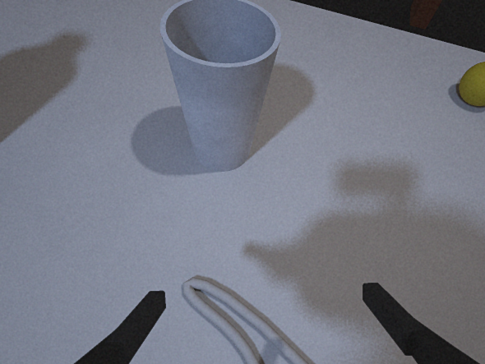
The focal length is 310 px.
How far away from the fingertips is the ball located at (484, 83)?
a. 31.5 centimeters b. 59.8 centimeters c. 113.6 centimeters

a. 31.5 centimeters

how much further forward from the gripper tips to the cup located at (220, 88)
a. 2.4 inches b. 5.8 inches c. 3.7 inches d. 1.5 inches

a. 2.4 inches

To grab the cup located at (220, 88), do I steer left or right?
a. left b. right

a. left

